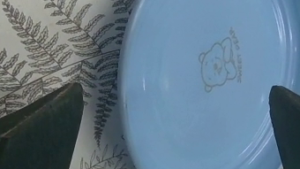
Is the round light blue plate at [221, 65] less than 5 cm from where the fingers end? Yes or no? no
